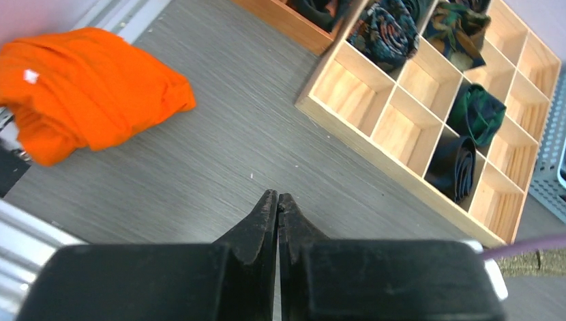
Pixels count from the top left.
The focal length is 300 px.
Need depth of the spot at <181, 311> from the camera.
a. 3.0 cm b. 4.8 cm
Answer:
a
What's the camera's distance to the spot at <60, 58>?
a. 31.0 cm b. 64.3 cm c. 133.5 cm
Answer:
a
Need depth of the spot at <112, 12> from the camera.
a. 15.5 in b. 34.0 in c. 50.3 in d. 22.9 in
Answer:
a
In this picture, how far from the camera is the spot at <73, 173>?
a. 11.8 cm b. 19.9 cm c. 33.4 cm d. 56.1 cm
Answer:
c
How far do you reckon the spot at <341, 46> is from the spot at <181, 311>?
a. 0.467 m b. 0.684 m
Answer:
a
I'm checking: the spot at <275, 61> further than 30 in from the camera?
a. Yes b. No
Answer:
b
